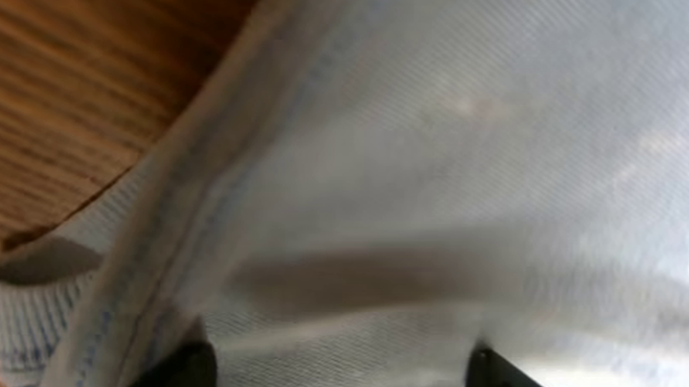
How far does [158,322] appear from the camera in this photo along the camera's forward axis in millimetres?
90

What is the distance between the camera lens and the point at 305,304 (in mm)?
93

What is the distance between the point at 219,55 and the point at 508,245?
6.4cm

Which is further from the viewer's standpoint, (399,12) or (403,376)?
(403,376)

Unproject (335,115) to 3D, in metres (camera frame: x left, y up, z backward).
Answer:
(0.002, 0.013, -0.077)

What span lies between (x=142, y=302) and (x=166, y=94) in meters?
0.04

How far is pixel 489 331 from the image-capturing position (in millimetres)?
100

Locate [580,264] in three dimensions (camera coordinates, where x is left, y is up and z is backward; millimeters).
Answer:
(-49, -15, -95)

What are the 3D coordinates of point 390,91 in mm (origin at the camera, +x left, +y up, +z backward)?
(-8, 17, -77)

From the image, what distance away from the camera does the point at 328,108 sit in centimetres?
7.7

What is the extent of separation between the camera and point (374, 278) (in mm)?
92

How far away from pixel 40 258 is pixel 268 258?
4.2 centimetres

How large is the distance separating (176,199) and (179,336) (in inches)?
1.21

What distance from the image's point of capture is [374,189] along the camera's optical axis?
8.3 centimetres

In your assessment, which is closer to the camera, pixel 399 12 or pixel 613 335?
pixel 399 12

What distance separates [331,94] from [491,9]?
0.094 feet

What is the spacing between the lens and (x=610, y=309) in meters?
0.10

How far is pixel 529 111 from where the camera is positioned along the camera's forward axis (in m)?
0.08

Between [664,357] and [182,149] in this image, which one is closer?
[182,149]

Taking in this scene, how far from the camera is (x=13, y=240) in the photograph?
83 mm
